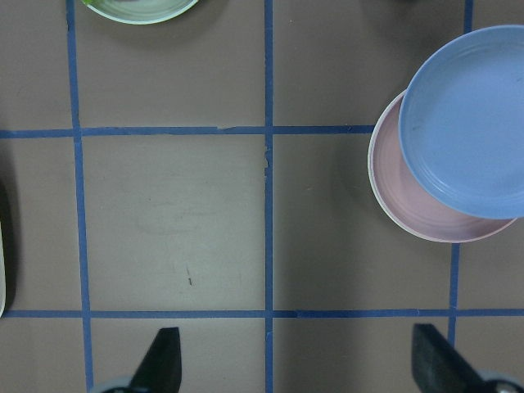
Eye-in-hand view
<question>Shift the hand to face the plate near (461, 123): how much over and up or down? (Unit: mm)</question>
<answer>216 mm to the right, 112 mm up.</answer>
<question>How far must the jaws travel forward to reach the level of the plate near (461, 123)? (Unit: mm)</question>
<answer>Approximately 299 mm.</answer>
